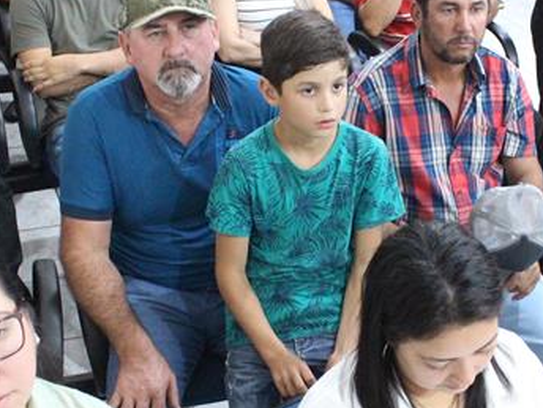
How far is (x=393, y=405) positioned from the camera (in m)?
1.48

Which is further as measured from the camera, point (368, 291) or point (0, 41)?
point (0, 41)

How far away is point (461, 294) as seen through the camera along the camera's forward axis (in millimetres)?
1397

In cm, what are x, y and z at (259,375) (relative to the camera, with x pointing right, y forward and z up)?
(-2, 216, -36)

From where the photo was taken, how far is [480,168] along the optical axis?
2627mm

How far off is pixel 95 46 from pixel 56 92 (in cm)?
22

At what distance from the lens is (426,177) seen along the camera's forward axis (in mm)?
2553

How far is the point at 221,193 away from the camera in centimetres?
211

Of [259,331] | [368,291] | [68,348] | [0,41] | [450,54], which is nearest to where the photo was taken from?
[368,291]

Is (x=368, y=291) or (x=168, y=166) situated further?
(x=168, y=166)

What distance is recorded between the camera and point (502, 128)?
264 cm

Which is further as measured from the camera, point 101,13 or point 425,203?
point 101,13

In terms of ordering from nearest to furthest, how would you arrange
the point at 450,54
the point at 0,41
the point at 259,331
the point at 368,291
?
the point at 368,291 → the point at 259,331 → the point at 450,54 → the point at 0,41

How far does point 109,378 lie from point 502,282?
105cm

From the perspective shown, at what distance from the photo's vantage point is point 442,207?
8.41 feet

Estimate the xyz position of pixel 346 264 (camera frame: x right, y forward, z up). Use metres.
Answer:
(0.16, 2.23, -0.13)

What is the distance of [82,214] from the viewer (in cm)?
229

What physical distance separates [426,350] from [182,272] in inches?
41.7

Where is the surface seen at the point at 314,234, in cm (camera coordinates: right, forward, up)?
(9, 217, -7)

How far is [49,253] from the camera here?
3592 mm

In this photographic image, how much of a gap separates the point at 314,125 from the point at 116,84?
1.69 ft

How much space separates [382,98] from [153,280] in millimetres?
722

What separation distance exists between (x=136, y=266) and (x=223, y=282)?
1.10ft
